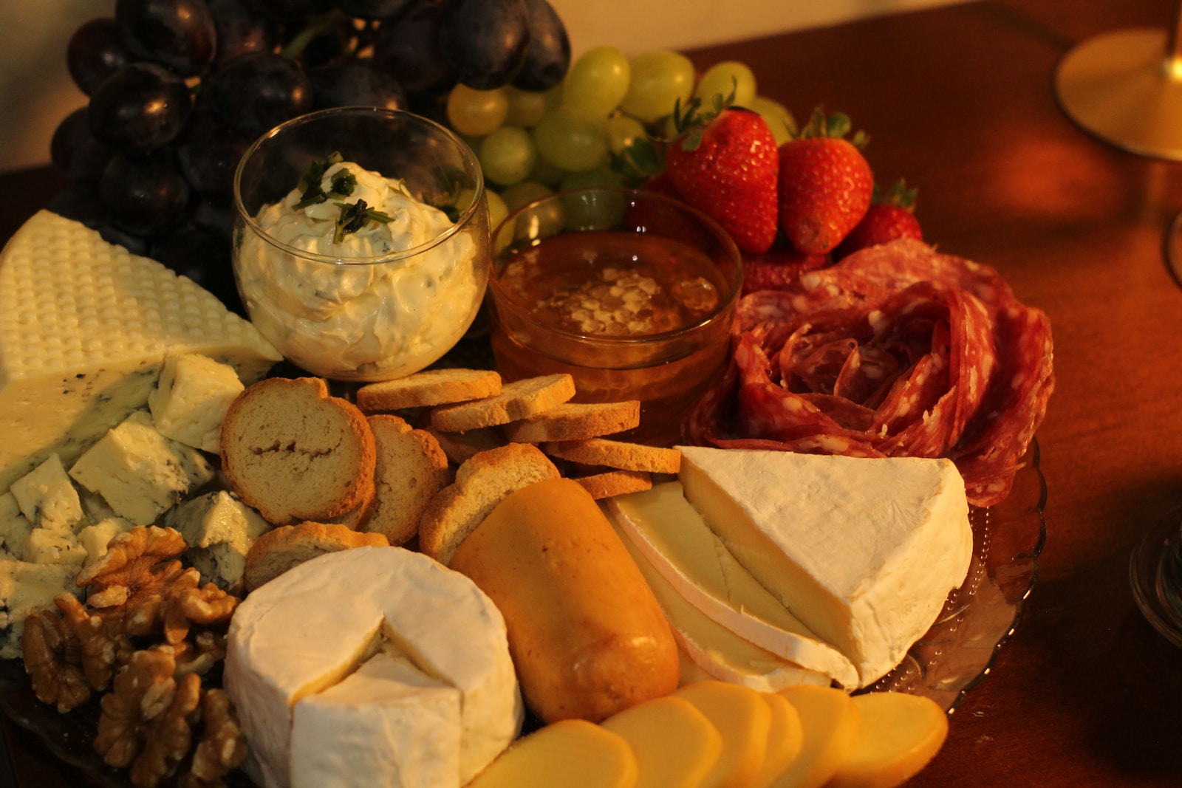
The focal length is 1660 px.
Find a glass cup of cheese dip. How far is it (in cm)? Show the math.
Position in the image: (360, 240)
Edge pixels: (340, 110), (384, 377)
Span in pixels = √((384 − 340)² + (377 − 110)²) = 271 px
Physical span ≈ 8.3 cm
Distance = focal length × physical span ÷ span in pixels = 1660 × 8.3 ÷ 271 = 50.8 cm
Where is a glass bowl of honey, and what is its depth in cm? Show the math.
Position in the image: (616, 301)
Edge pixels: (493, 238), (727, 354)
Span in pixels = √((727 − 493)² + (354 − 238)²) = 261 px
Physical span ≈ 8.7 cm
Distance = focal length × physical span ÷ span in pixels = 1660 × 8.7 ÷ 261 = 55.3 cm
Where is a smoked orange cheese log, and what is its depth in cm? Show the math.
Position in the image: (570, 604)
Edge pixels: (508, 498), (632, 705)
Span in pixels = √((632 − 508)² + (705 − 498)²) = 241 px
Physical span ≈ 6.7 cm
Distance = focal length × physical span ÷ span in pixels = 1660 × 6.7 ÷ 241 = 46.1 cm
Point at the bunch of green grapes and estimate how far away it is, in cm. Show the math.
Position in the image: (592, 122)
Edge pixels: (474, 148), (756, 86)
Span in pixels = √((756 − 474)² + (148 − 86)²) = 289 px
Physical span ≈ 10.3 cm
Distance = focal length × physical span ÷ span in pixels = 1660 × 10.3 ÷ 289 = 59.2 cm
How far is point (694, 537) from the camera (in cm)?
49.6
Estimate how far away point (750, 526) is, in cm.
48.4
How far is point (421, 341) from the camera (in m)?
0.513
